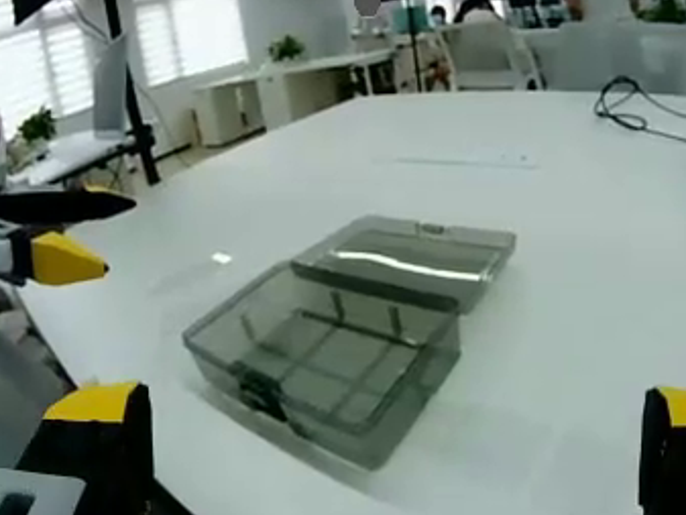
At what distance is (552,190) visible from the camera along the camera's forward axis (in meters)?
0.479

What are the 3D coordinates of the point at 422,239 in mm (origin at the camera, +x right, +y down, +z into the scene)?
(73, -17, 394)

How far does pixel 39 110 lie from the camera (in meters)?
2.578

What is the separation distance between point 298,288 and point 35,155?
3127 mm

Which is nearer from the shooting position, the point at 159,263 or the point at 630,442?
the point at 630,442

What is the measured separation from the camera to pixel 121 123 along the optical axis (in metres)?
0.872

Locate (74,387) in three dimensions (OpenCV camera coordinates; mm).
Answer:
(-252, 128, 334)

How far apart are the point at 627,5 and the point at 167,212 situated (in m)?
2.360

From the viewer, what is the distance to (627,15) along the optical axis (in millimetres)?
1638

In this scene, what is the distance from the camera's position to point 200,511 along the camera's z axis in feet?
0.698

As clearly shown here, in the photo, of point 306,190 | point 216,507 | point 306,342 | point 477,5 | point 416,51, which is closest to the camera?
point 216,507

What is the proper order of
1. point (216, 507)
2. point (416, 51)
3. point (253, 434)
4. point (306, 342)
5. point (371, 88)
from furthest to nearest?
point (371, 88) → point (416, 51) → point (306, 342) → point (253, 434) → point (216, 507)

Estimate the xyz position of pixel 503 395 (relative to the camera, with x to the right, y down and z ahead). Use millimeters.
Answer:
(97, 89, 247)

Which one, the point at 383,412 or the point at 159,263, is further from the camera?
the point at 159,263

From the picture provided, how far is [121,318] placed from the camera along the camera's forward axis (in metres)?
0.419

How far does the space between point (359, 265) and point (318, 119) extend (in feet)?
2.921

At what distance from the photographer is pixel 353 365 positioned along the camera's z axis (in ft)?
0.990

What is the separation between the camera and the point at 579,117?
751 millimetres

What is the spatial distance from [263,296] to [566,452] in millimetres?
249

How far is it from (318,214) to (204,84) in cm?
511.3

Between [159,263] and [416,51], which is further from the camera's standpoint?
[416,51]

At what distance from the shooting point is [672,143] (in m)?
0.530

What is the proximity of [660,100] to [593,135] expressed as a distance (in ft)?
1.211
